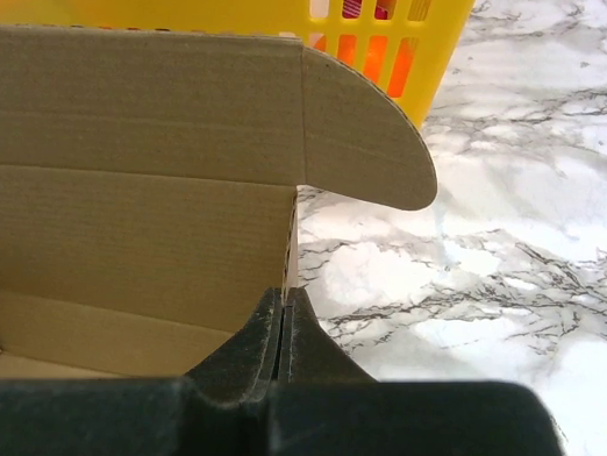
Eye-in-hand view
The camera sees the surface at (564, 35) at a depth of 38.8 cm.
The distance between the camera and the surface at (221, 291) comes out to 18.7 cm.
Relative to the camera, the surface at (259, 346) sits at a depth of 9.6 cm.
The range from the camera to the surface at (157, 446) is 3.3 cm.
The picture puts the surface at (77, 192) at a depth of 15.9 cm.
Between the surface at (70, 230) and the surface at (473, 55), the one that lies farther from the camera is the surface at (473, 55).
